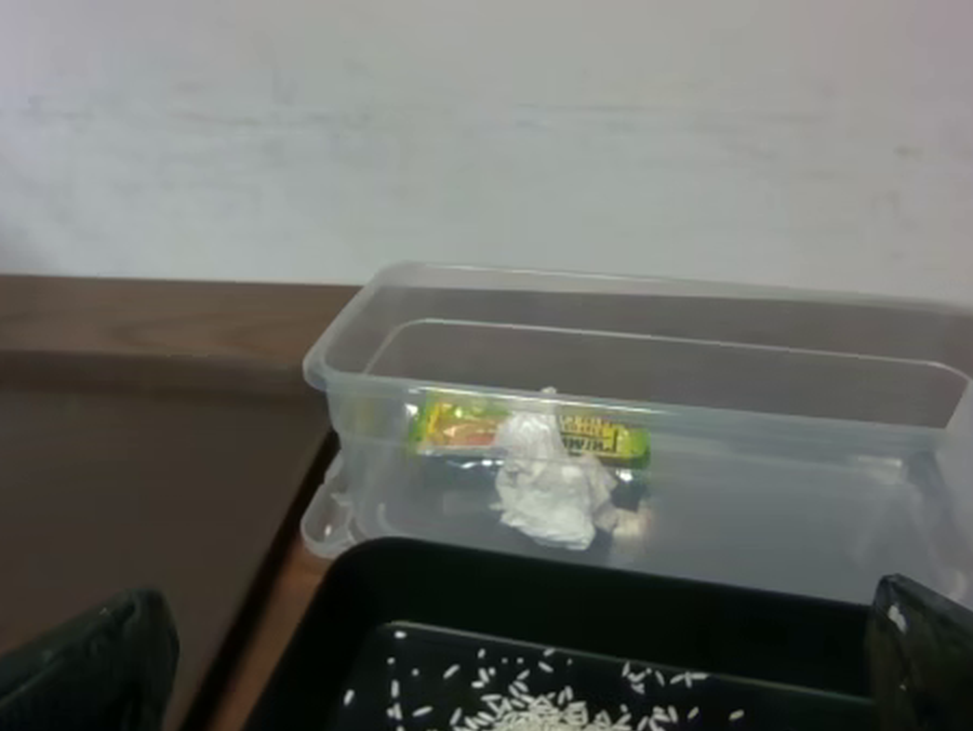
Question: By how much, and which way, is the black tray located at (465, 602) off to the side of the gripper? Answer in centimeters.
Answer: Just about 1.7 cm to the left.

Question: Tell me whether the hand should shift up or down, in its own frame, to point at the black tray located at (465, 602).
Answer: It's down in the gripper's frame.

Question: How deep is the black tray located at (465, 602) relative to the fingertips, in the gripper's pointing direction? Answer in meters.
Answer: The black tray located at (465, 602): 0.153 m.

